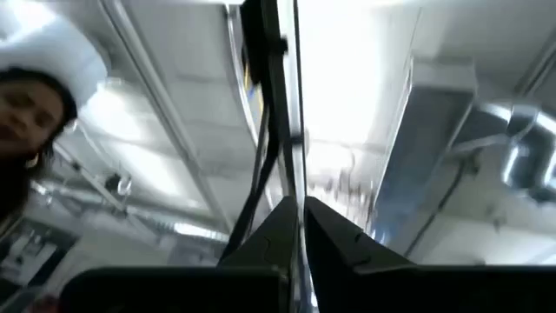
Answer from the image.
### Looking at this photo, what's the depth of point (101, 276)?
1.4 inches

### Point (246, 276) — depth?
1.4 inches

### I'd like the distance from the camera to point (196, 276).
1.4 inches

